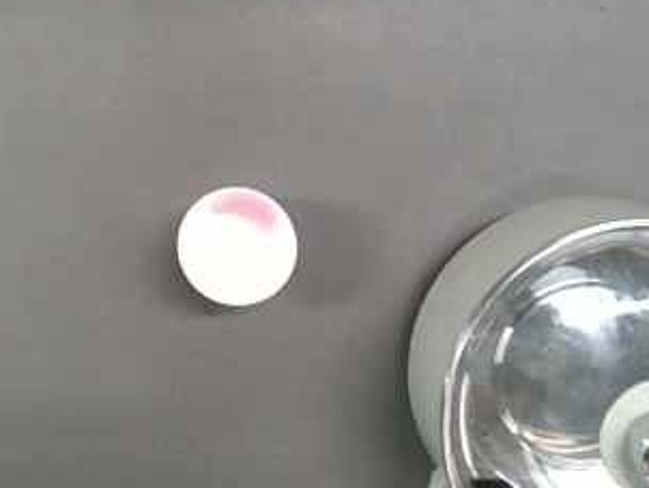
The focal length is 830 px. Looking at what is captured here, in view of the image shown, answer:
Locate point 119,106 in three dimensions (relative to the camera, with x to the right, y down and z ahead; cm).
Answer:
(-15.1, -10.1, 59.8)

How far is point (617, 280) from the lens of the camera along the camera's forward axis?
0.585 metres

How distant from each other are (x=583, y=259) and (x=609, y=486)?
0.536 ft

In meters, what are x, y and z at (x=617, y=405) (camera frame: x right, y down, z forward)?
(0.159, 0.088, 0.469)

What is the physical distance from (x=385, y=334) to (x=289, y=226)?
13.3 centimetres

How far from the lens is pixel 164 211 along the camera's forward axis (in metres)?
0.610

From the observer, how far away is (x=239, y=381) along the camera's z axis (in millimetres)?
629

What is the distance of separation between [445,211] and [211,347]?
20.2cm

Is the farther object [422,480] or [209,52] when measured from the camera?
[422,480]

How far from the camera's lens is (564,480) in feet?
1.997

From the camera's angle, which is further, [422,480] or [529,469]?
[422,480]

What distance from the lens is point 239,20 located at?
596 mm

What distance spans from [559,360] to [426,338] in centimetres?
10.3

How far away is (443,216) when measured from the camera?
0.624 metres

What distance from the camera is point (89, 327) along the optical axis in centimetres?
61.6

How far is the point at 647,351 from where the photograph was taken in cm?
59.8

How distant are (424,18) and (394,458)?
330mm

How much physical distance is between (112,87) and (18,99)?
0.070 metres

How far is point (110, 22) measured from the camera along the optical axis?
23.22 inches

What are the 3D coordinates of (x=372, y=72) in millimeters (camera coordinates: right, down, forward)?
(34, -126, 608)
